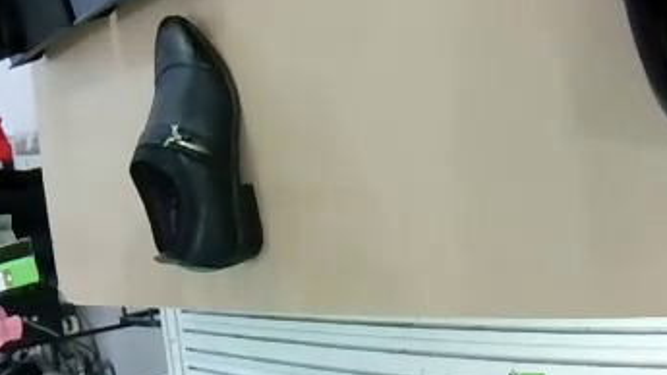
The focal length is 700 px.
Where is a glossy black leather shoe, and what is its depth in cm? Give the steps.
Pixel: (200, 205)
Edges: (137, 153), (238, 135)
Span in the image = √((238 − 137)² + (153 − 135)²) = 103 px
Real span ≈ 10.0 cm
Depth = focal length × real span / span in the image = 700 × 10.0 / 103 = 68.0 cm
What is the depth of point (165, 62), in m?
0.712
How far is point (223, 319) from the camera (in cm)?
99.8
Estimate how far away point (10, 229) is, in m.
1.871
